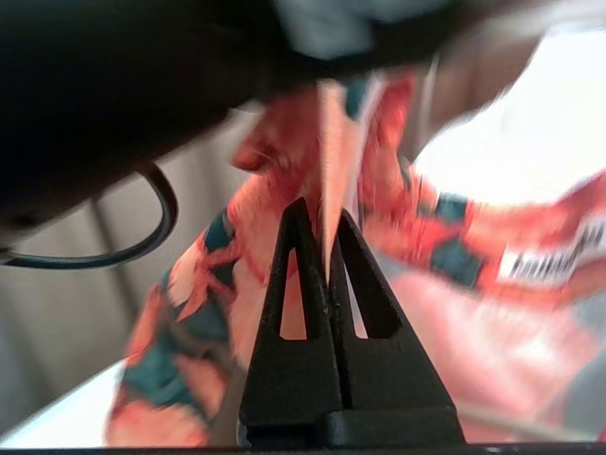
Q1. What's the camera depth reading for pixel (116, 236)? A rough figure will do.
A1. The camera is separated from pixel (116, 236) by 1091 millimeters.

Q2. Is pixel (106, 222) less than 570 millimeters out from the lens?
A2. No.

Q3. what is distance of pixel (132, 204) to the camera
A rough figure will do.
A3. The depth of pixel (132, 204) is 1101 millimeters.

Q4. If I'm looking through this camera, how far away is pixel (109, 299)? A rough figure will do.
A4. Measured from the camera, pixel (109, 299) is 1040 millimeters away.

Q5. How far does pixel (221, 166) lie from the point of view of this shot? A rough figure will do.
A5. Pixel (221, 166) sits 1162 millimeters from the camera.

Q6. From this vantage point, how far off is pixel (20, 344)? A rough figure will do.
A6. The scene depth at pixel (20, 344) is 922 millimeters.

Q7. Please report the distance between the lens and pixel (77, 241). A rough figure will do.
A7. The scene depth at pixel (77, 241) is 1023 millimeters.

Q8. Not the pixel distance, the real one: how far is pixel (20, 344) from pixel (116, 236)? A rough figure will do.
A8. Measured point to point, pixel (20, 344) and pixel (116, 236) are 344 millimeters apart.

